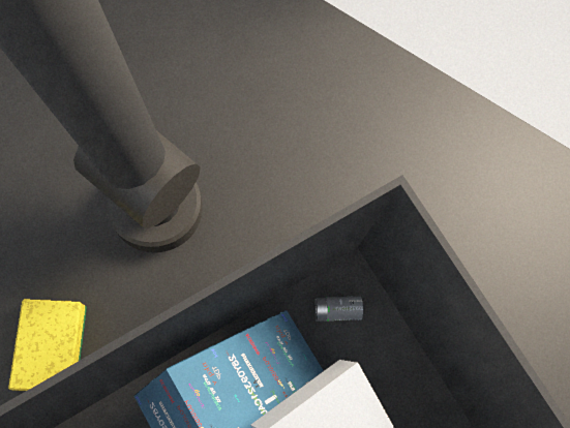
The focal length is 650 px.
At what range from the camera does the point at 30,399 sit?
0.47 m

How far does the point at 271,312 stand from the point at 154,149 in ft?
0.83

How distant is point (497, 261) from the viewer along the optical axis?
74.8cm

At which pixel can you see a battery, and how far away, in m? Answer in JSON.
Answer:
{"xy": [338, 308], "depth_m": 0.692}

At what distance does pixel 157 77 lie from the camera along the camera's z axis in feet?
2.59

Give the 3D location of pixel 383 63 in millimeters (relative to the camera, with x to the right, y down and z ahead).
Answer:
(123, -188, 814)

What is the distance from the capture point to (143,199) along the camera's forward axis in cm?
57.6

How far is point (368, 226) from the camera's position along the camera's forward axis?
0.65 meters

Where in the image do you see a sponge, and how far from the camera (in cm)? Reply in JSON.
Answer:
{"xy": [46, 340], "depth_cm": 66.7}

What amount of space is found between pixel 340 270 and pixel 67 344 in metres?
0.30

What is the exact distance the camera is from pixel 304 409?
1.707 feet

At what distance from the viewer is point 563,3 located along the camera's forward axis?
1.78 m

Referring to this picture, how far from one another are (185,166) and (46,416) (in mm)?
251

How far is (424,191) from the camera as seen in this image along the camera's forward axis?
767 millimetres

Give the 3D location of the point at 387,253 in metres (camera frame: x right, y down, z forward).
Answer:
(0.104, 0.040, 0.654)
